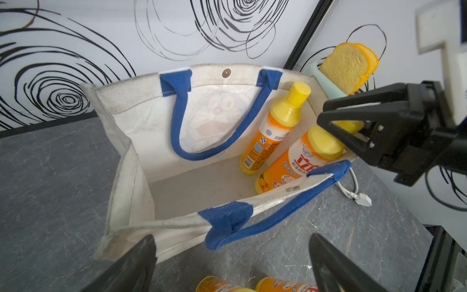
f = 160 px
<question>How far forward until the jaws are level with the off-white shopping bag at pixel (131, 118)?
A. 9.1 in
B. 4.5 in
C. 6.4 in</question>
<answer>B. 4.5 in</answer>
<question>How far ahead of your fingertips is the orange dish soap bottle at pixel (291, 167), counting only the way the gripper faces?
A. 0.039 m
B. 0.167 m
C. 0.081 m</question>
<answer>B. 0.167 m</answer>
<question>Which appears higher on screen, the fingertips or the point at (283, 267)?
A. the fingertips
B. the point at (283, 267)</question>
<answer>A. the fingertips</answer>
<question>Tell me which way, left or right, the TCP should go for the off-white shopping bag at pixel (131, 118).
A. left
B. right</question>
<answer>A. left</answer>
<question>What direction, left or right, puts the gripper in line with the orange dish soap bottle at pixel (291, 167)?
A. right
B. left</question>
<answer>A. right</answer>
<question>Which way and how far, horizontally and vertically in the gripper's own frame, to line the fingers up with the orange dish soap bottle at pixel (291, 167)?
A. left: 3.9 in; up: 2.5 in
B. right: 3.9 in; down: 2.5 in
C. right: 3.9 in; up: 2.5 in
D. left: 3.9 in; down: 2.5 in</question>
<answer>B. right: 3.9 in; down: 2.5 in</answer>
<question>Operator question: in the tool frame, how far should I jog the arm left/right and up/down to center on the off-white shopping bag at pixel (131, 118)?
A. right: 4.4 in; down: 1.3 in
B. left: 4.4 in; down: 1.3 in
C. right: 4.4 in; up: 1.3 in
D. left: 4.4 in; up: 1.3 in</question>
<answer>D. left: 4.4 in; up: 1.3 in</answer>
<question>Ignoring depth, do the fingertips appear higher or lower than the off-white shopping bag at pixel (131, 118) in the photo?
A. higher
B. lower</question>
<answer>B. lower</answer>
